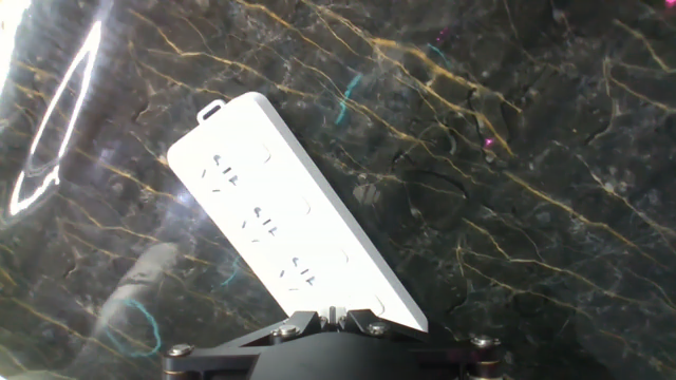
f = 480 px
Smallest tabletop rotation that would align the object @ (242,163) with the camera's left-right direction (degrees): 55
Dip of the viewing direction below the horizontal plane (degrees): 71
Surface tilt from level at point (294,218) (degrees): 3
